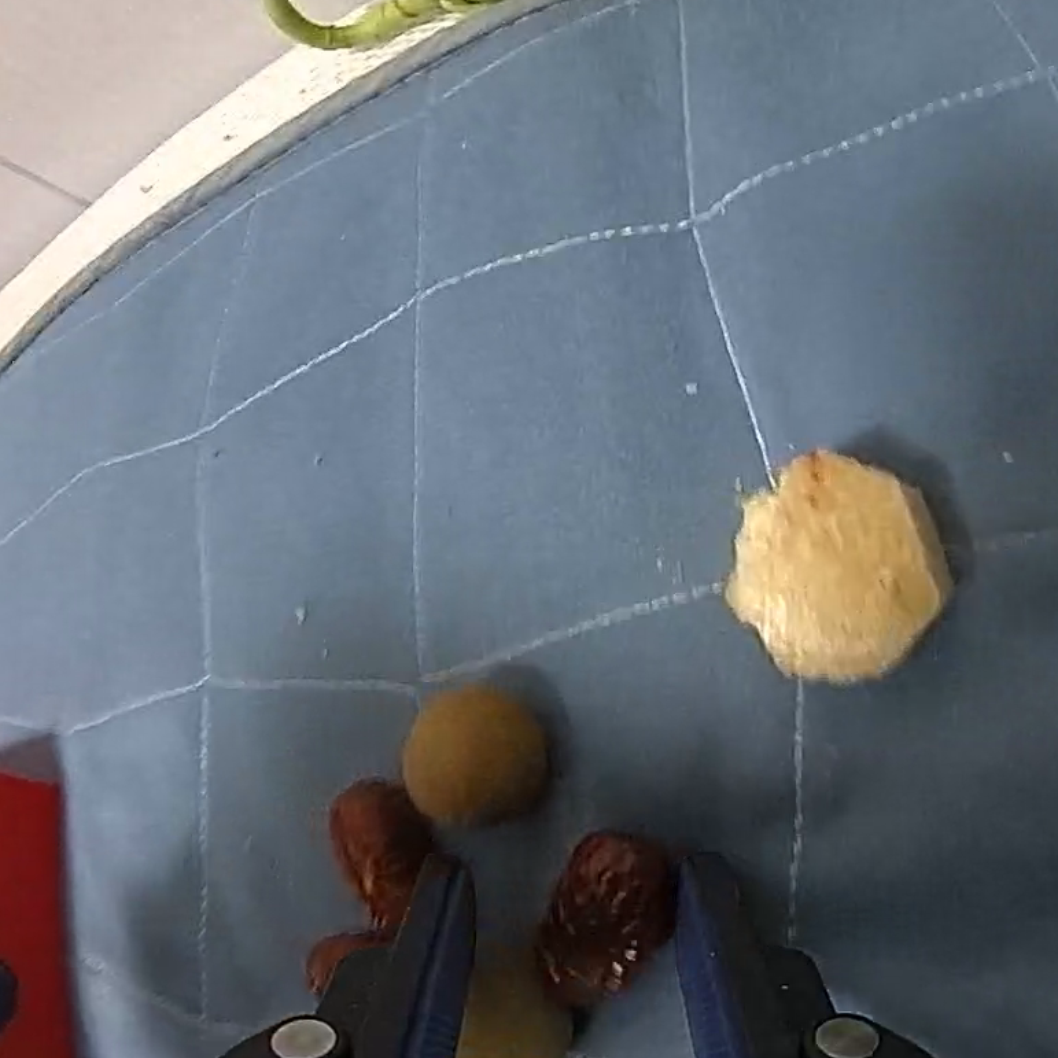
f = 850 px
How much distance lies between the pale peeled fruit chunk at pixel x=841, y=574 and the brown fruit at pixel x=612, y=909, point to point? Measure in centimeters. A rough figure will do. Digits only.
5
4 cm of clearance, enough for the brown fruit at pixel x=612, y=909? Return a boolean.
True
